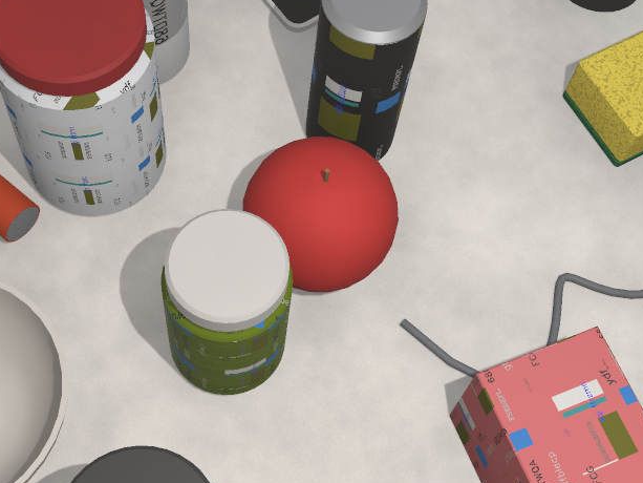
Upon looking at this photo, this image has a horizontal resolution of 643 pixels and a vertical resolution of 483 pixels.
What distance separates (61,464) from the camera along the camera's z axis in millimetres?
566

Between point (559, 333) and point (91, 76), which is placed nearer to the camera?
point (91, 76)

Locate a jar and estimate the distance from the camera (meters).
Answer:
[227, 300], 0.495 meters

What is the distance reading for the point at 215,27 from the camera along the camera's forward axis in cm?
68.8

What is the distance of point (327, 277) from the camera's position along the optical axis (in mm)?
570

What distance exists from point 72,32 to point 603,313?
0.329 m

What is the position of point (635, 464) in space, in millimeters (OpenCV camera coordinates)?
(147, 104, 514)

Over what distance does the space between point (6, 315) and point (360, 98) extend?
21.6 centimetres

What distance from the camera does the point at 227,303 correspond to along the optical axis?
495 mm

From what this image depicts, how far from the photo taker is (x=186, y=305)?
494mm

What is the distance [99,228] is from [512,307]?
0.239 m

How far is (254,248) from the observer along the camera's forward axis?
1.664 feet

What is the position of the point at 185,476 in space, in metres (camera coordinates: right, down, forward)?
(-0.056, 0.097, 0.455)

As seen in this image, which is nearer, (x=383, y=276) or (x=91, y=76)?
(x=91, y=76)

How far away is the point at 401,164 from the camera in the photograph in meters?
0.657

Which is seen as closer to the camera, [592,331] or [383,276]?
[592,331]

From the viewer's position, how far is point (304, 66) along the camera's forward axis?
681 millimetres

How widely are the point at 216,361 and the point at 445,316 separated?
14.7 cm
